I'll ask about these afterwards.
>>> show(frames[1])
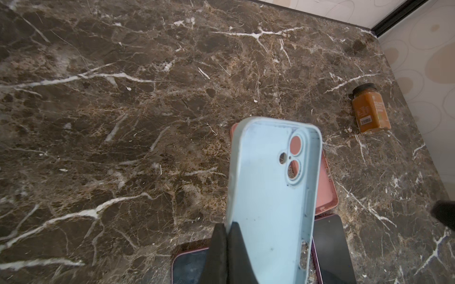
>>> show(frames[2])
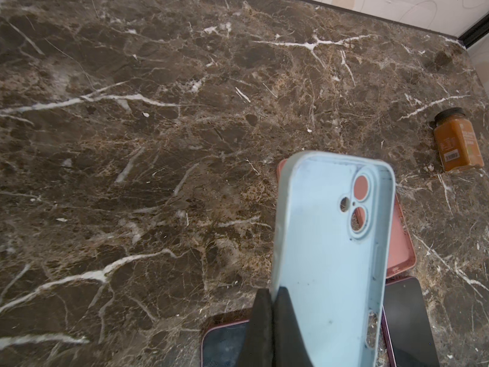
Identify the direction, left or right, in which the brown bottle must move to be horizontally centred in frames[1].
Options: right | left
left
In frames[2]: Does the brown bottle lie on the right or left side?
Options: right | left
right
